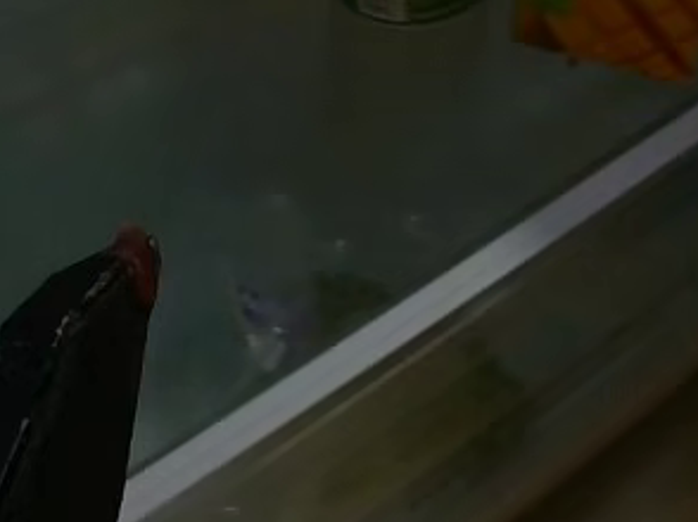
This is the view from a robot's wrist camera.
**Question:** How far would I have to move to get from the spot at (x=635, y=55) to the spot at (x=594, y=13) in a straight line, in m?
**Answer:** 0.021 metres.

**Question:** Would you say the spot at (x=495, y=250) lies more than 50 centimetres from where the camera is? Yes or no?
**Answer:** No.

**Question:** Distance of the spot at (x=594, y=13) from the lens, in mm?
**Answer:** 300 millimetres.

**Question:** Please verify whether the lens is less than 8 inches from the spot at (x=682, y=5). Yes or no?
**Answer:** No.

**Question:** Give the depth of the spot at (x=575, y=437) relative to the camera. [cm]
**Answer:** 52.9 centimetres.

